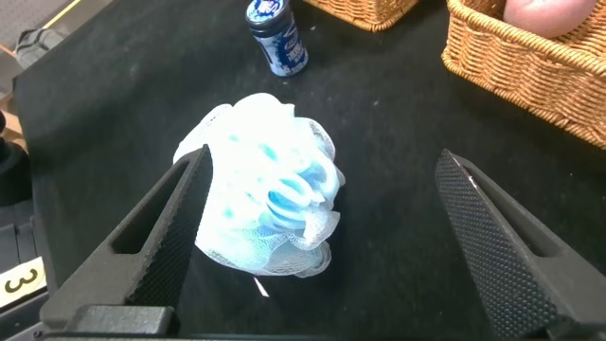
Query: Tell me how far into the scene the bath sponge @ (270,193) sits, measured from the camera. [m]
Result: 0.20 m
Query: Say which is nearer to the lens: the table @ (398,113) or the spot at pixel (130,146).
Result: the table @ (398,113)
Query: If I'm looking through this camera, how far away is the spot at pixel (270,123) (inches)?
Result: 9 in
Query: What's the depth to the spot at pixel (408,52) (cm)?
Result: 33 cm
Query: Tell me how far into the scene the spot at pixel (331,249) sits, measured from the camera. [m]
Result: 0.27 m
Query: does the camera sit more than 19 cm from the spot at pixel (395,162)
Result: yes
